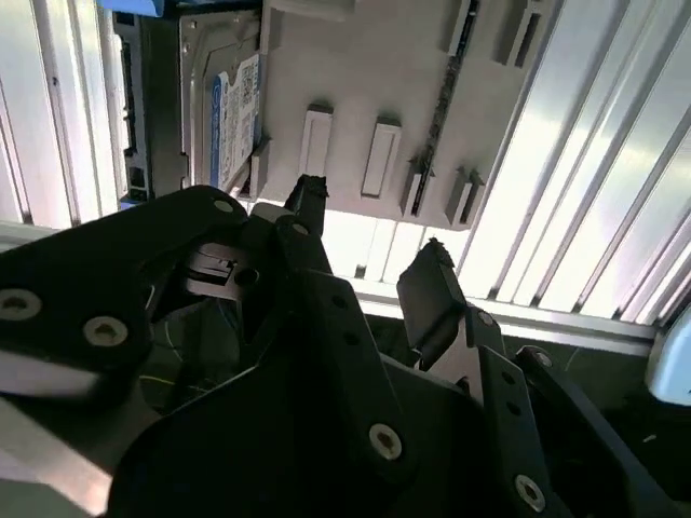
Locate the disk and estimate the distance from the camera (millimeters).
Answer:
(232, 113), 212 millimeters

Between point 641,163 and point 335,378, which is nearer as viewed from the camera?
point 335,378

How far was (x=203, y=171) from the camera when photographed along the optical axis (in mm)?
182

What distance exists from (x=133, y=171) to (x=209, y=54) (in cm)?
5.3

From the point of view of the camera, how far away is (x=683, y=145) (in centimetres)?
30.4

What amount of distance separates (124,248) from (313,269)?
4.0 cm

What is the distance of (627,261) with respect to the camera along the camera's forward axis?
355 millimetres

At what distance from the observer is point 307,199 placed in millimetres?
135

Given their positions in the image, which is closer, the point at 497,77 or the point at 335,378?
the point at 335,378

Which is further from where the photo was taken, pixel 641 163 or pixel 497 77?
pixel 641 163

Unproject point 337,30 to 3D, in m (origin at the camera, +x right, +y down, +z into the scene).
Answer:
(-0.004, -0.140, 0.264)

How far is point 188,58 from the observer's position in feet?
0.47

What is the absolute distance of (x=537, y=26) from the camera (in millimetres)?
241

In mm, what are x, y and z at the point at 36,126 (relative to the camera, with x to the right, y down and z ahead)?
(-225, -95, 310)

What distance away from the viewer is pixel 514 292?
37.7cm

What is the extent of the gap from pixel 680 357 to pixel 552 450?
0.36 m

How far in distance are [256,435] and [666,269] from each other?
1.342 ft

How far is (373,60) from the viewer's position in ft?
0.90
